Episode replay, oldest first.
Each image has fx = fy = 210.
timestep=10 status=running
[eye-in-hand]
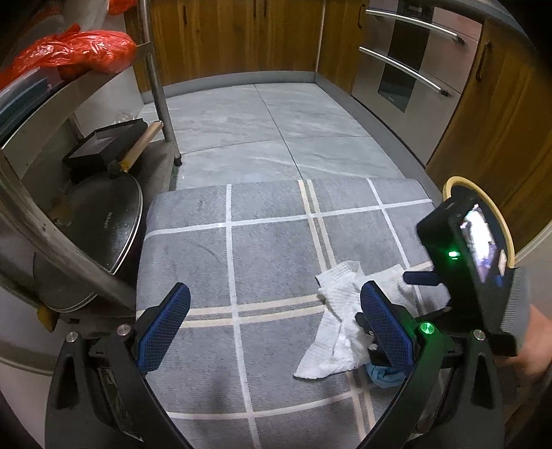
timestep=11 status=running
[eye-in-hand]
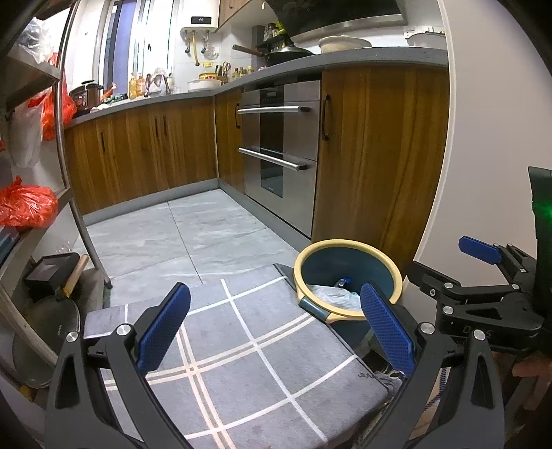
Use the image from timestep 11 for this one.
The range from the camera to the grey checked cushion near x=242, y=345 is 332 mm.
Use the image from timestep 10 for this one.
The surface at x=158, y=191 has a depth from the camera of 479 mm.
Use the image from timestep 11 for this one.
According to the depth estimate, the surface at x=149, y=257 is 901 mm from the camera.
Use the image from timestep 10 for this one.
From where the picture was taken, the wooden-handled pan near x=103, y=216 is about 285 mm away.
